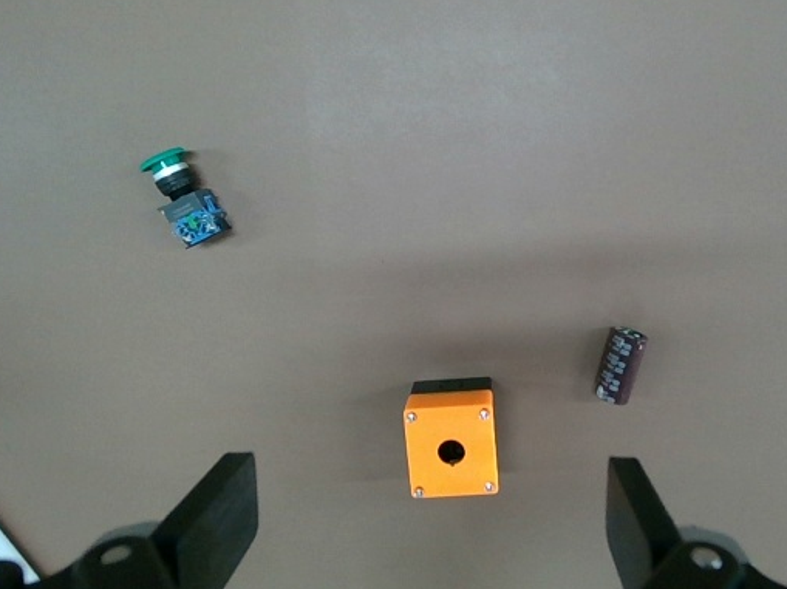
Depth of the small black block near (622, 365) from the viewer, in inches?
20.3 inches
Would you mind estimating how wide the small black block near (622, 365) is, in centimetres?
3.3 centimetres
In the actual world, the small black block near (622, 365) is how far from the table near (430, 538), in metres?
0.252 metres
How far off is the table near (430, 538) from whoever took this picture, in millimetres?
573 millimetres
